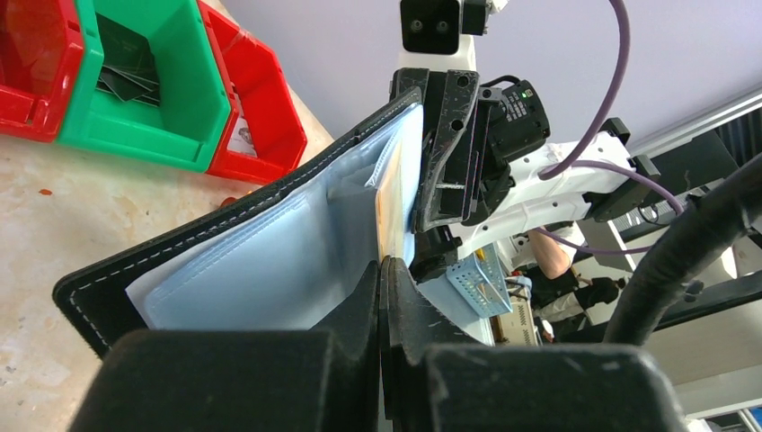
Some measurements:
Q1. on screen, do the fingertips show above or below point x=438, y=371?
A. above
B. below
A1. A

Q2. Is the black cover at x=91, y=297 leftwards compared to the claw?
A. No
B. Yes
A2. B

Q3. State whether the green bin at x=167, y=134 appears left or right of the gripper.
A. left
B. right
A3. A

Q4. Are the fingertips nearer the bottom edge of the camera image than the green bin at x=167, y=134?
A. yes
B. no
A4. A

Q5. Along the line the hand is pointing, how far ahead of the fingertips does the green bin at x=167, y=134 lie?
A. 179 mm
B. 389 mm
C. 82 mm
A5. A

